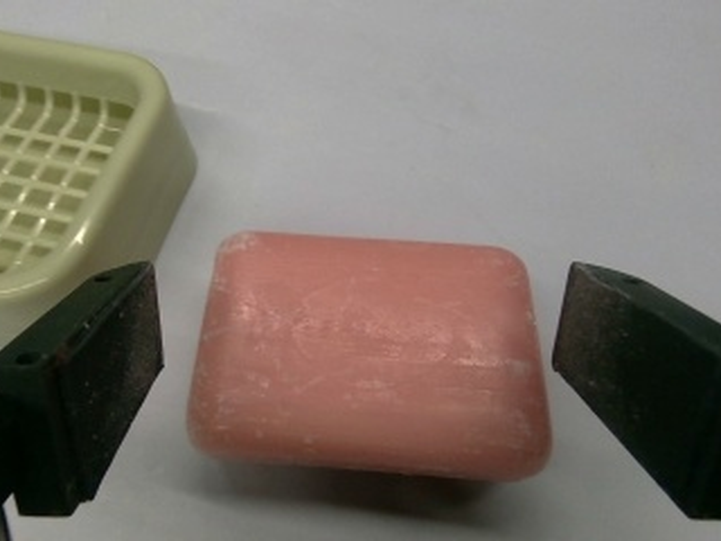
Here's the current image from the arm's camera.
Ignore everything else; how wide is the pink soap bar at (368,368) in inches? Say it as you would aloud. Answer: two inches
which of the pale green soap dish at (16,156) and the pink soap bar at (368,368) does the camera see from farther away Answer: the pale green soap dish
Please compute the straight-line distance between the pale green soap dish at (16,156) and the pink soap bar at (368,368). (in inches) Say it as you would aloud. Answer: five inches
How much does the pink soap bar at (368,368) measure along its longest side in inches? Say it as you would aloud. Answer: three inches
